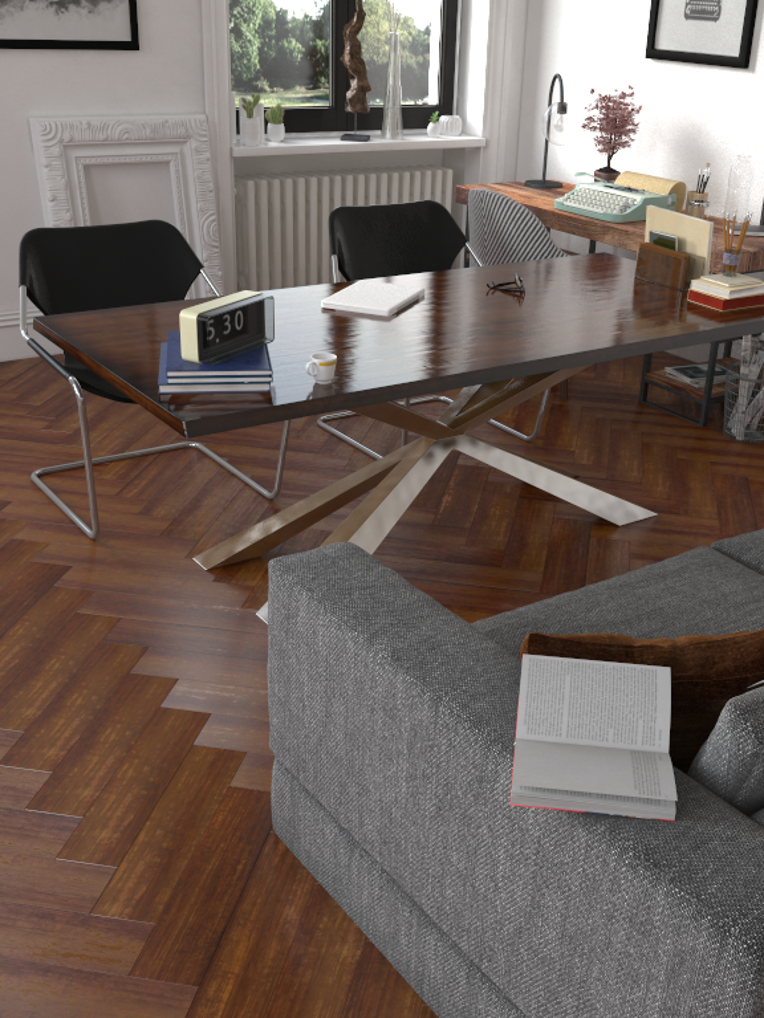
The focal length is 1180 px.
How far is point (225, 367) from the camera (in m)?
2.94
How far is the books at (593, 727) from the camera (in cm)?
171.0
